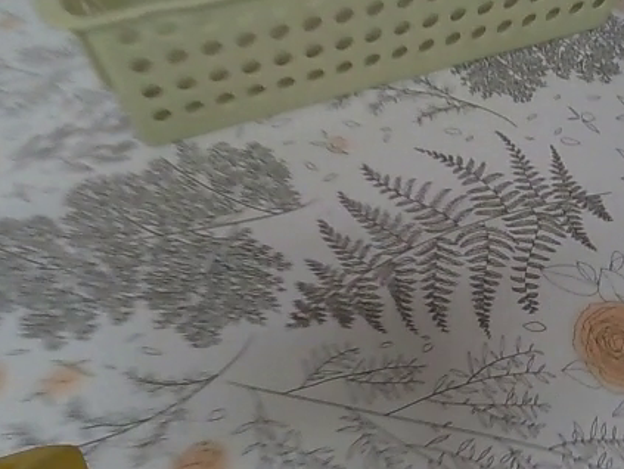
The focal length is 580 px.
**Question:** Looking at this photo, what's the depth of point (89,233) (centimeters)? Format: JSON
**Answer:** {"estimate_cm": 26.9}

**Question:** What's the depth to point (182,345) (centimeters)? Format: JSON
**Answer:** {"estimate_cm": 23.8}

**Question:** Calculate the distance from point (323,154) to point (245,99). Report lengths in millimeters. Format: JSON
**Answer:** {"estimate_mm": 45}

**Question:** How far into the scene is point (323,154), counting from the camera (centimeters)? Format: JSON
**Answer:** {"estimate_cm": 28.6}

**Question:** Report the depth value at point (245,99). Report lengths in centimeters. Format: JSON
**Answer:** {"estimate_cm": 28.3}

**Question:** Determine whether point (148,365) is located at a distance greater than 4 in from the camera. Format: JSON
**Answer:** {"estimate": true}

